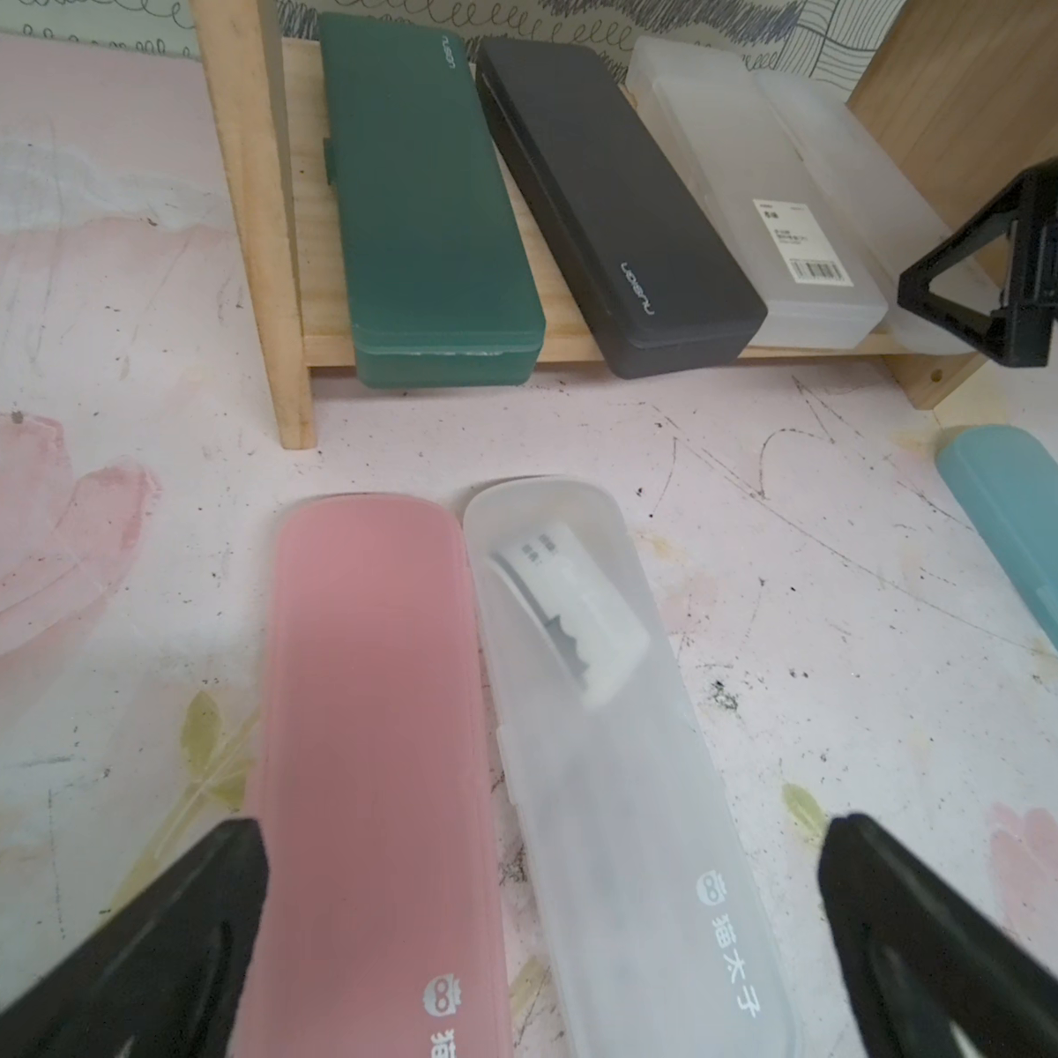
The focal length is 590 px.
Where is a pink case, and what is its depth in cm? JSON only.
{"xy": [376, 733], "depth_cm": 20.7}
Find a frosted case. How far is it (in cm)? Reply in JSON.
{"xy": [605, 778], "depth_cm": 23.3}
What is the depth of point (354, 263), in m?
0.207
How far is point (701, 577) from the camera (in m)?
0.289
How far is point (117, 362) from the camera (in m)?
0.271
